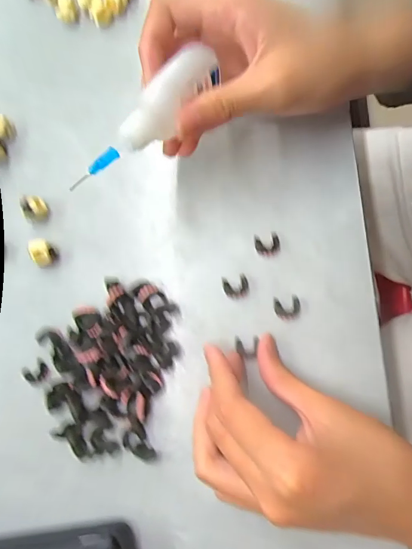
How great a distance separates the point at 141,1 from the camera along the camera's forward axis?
0.291 meters

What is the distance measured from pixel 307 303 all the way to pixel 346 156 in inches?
3.83

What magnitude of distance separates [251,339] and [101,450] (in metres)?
0.117

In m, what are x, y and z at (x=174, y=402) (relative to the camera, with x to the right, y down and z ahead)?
(-0.020, 0.080, 0.237)

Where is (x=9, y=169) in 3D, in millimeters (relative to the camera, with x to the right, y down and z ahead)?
(-144, -77, 276)

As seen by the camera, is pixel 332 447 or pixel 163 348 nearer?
pixel 332 447

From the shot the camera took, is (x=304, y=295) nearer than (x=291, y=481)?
No

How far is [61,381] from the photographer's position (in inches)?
9.69

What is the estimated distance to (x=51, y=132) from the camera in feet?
0.922

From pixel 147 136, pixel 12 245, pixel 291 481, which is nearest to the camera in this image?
pixel 291 481

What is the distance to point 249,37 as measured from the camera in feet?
0.634

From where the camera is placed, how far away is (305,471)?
16.4 cm

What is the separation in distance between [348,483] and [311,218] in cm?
15.1

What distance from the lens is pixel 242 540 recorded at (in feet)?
0.735

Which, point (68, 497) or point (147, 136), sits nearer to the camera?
point (147, 136)

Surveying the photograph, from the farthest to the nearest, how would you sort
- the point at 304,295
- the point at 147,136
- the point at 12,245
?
1. the point at 12,245
2. the point at 304,295
3. the point at 147,136

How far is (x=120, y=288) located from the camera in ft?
0.813

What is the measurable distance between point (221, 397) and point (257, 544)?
0.337 feet

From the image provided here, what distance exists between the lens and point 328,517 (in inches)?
6.79

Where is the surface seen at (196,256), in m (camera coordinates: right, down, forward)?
(-0.007, -0.012, 0.252)

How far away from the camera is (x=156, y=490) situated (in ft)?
0.757

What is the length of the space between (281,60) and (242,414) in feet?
0.582

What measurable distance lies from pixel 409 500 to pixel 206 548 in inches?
4.79
